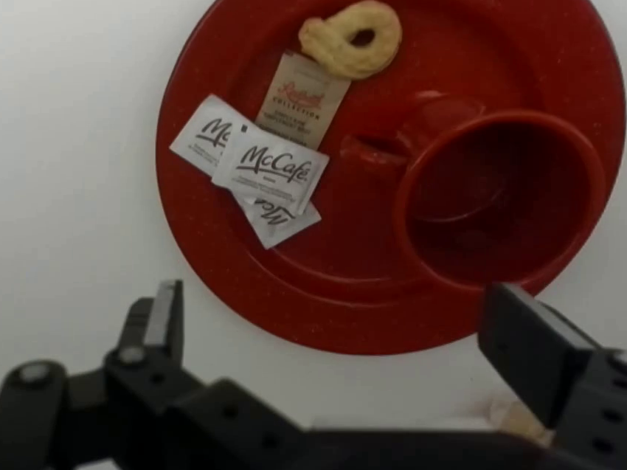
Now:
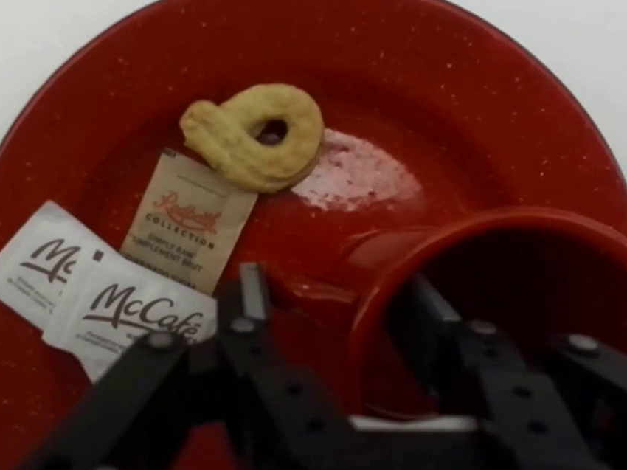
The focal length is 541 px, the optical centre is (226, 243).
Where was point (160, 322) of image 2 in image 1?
[284, 168]
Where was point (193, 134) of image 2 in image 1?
[308, 45]
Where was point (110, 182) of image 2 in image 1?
[248, 76]
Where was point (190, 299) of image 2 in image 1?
[303, 153]
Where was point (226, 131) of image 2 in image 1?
[330, 41]
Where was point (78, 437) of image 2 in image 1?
on the gripper
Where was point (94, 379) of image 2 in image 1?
[242, 205]
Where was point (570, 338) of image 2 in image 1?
on the gripper
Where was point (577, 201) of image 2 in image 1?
[582, 81]
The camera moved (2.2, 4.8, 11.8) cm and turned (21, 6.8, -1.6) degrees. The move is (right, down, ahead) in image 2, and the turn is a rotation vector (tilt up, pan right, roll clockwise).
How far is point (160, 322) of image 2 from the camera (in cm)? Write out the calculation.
Same point in image 1: (284, 168)
Lens distortion: small
With the camera's turn undone = (284, 168) rotated by (-21, -6.8, 1.6) degrees = (219, 370)
Shift in x = 219 − 160 = 59 px
Pixels from centre = 219 − 226 = -7 px
Depth = (focal length × move right − pixels from centre × move ahead) ÷ shift = (541 × 2.2 − (-7) × 11.8) ÷ 59 = (1190.2 − (-82.6)) ÷ 59 = 1272.8 ÷ 59 = 21.6 cm
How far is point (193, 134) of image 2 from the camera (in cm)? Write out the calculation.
Same point in image 1: (308, 45)
Lens distortion: small
With the camera's turn undone = (308, 45) rotated by (-21, -6.8, 1.6) degrees = (242, 254)
Shift in y = 254 − 134 = 120 px
Pixels from centre = 254 − 243 = 11 px
Depth = (focal length × move down − pixels from centre × move ahead) ÷ shift = (541 × 4.8 − 11 × 11.8) ÷ 120 = (2596.8 − 129.8) ÷ 120 = 2467 ÷ 120 = 20.6 cm
